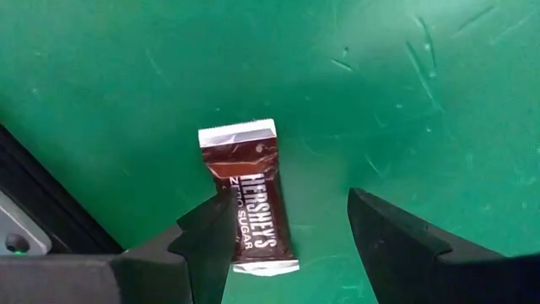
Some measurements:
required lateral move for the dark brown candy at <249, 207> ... left
